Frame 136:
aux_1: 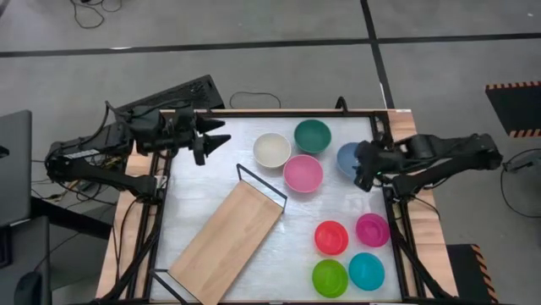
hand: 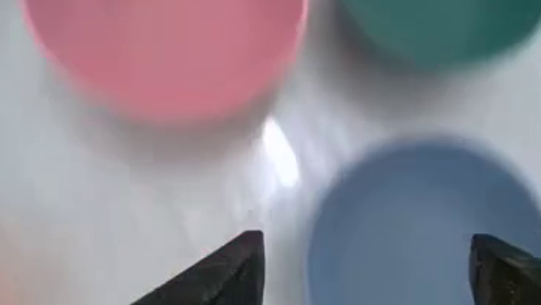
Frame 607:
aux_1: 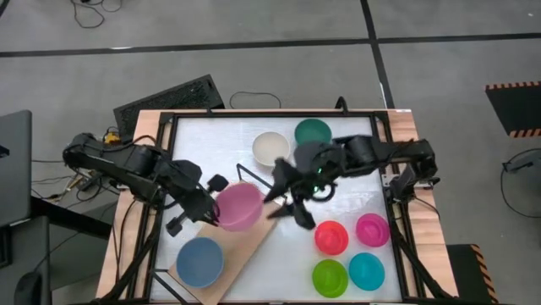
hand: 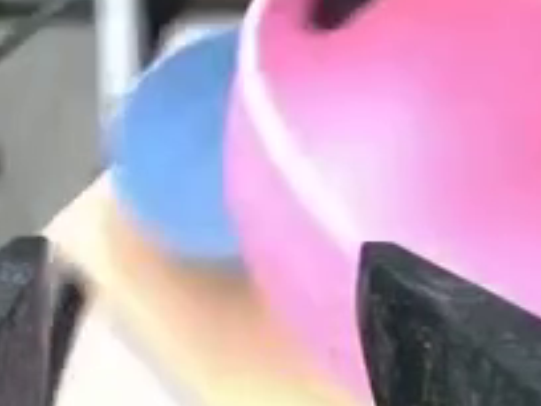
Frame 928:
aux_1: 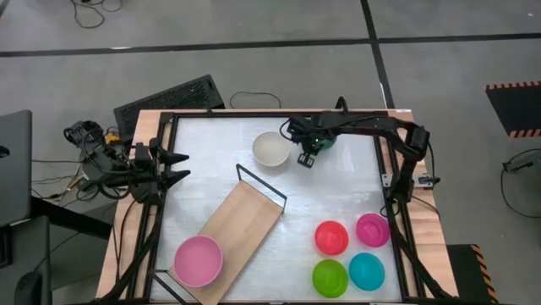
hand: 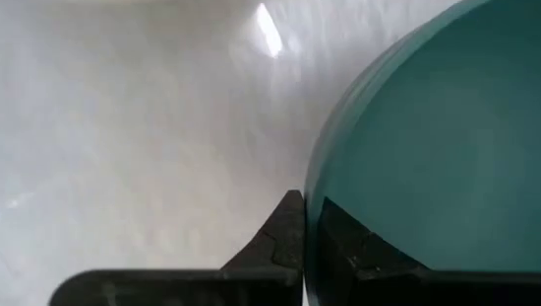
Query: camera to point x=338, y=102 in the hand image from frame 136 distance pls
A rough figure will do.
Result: 35 centimeters
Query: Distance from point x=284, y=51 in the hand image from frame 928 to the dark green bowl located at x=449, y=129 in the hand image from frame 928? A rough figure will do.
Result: 9 centimeters
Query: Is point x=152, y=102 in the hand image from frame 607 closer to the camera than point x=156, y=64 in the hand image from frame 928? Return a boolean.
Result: false
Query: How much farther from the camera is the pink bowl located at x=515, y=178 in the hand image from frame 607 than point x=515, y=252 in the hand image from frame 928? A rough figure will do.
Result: 13 centimeters
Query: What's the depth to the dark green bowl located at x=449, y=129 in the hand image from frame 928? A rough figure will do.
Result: 13 centimeters
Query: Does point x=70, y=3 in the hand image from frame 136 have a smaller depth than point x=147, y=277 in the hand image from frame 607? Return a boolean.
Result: true
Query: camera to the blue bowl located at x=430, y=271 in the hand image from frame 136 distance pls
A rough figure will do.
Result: 31 centimeters
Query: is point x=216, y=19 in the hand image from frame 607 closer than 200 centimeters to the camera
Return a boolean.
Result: true
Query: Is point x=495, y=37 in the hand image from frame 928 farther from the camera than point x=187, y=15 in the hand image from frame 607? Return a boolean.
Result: false
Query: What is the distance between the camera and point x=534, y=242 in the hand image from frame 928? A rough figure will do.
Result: 14 centimeters
